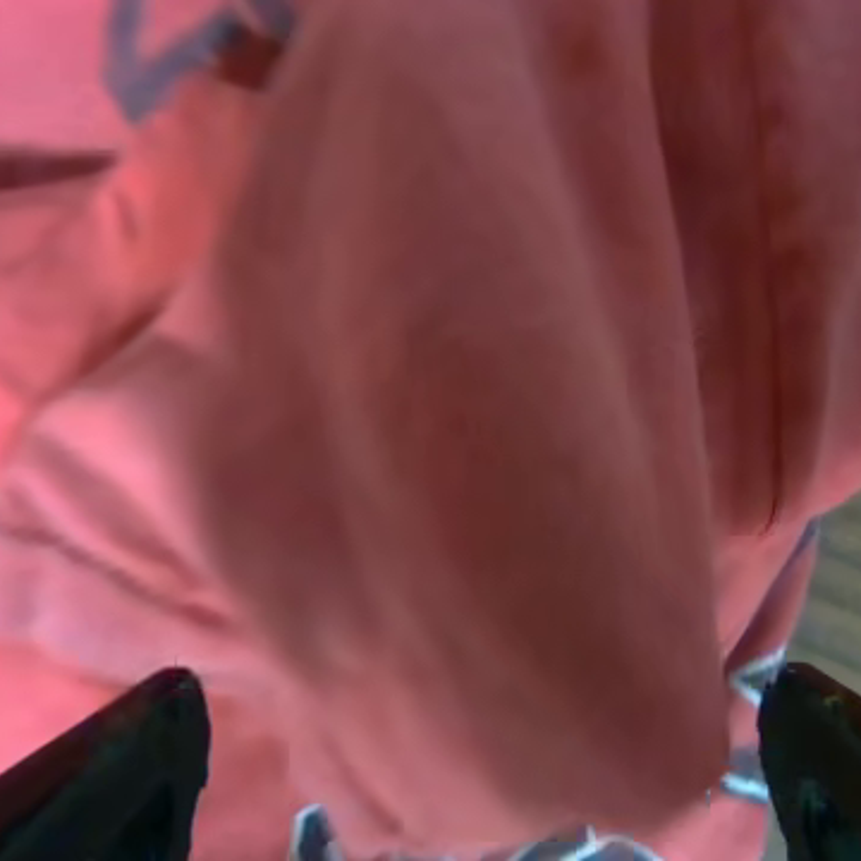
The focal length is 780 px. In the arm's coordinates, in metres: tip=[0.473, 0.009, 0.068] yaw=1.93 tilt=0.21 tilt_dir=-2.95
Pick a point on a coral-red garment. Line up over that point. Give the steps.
Coral-red garment: at (228, 402)
Spot straight below the gripper: (472, 529)
Offset right in the picture ≈ -0.039 m
Offset up in the picture ≈ 0.030 m
Picture right, in the arm's axes = (cos(yaw), sin(yaw)) = (cos(1.93), sin(1.93)) = (-0.352, 0.936)
Picture up, in the arm's axes = (-sin(yaw), cos(yaw)) = (-0.936, -0.352)
Move = offset right × picture right + offset up × picture up = -0.039 × (-0.352, 0.936) + 0.030 × (-0.936, -0.352) = (-0.014, -0.047) m
Goal = tip + move = (0.473, 0.009) + (-0.014, -0.047) = (0.459, -0.038) m
Length of the move = √((-0.014)² + (-0.047)²) = 0.049 m
Lined up already (within 0.02 m)? 0.049 ≥ 0.02, so no
